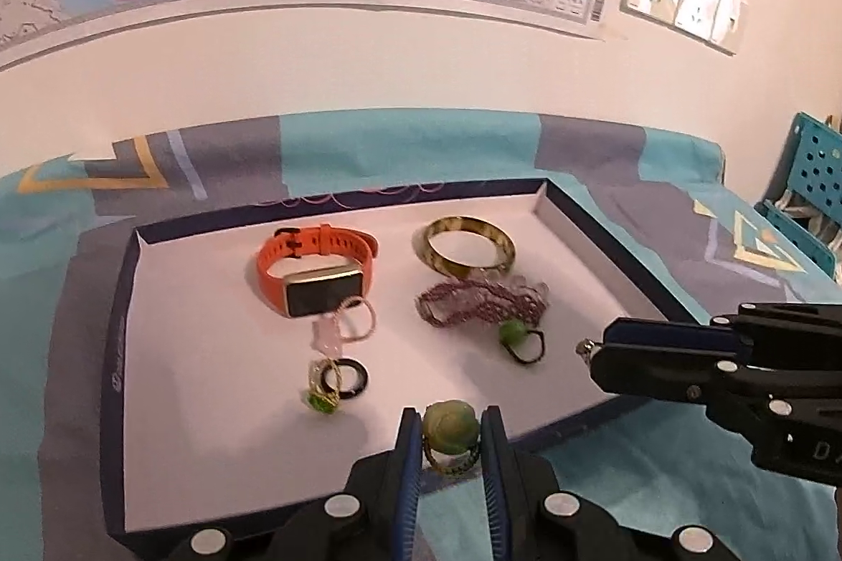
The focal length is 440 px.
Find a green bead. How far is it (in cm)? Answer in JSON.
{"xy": [450, 421], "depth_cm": 12.2}
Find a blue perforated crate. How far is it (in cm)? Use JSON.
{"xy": [812, 156], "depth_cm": 62.7}
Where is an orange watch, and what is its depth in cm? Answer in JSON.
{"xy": [302, 291], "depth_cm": 21.2}
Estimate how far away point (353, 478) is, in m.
0.090
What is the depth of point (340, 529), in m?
0.072
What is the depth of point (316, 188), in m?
0.347
